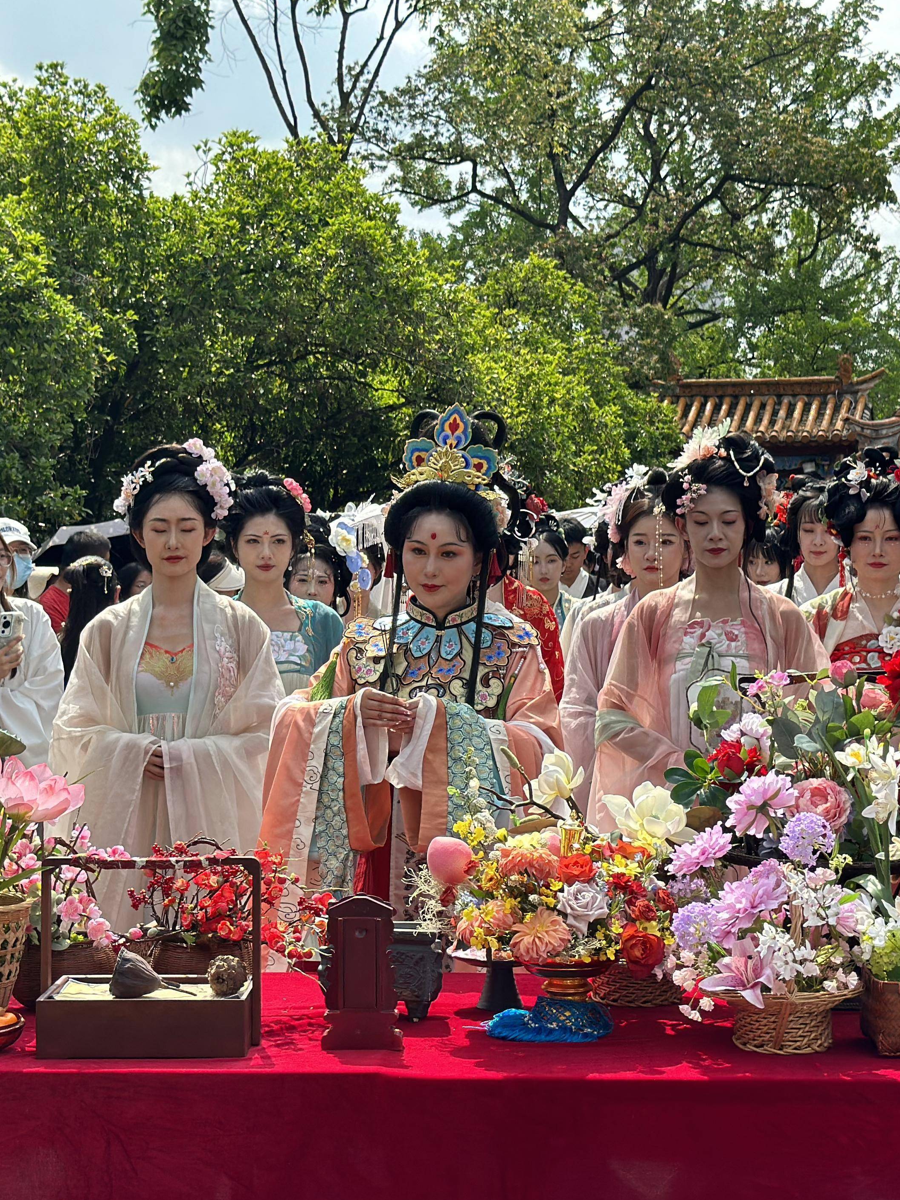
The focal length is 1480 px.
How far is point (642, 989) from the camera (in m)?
2.80
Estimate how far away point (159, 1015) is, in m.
2.48
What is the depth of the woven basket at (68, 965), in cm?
276.0
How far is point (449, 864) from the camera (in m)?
2.74
